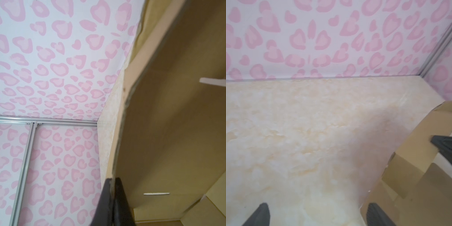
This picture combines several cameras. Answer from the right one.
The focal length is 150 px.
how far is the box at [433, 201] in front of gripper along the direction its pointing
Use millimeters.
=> 186
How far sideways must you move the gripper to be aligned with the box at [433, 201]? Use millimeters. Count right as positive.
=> +289
